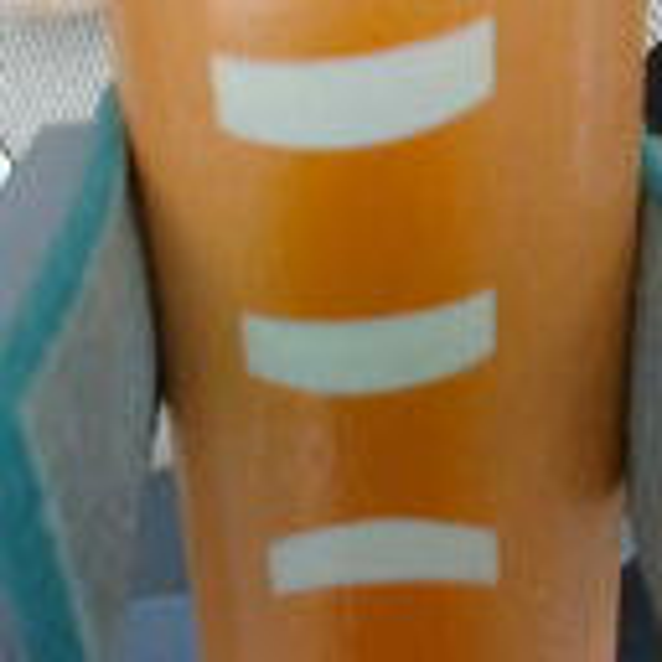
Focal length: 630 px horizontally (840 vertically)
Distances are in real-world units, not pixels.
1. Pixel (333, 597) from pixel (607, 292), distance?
4.9 cm.
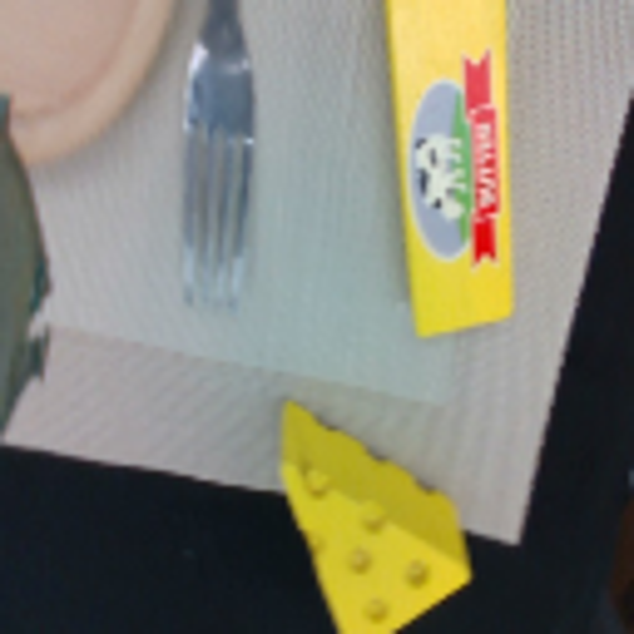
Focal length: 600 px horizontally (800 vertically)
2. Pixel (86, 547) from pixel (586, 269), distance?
22.1 cm.
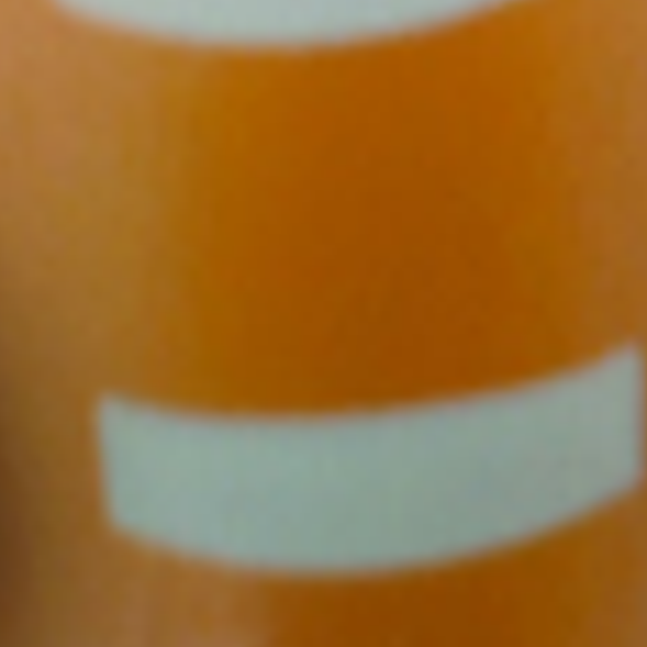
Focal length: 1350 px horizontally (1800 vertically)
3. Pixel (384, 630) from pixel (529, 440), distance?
1.0 cm.
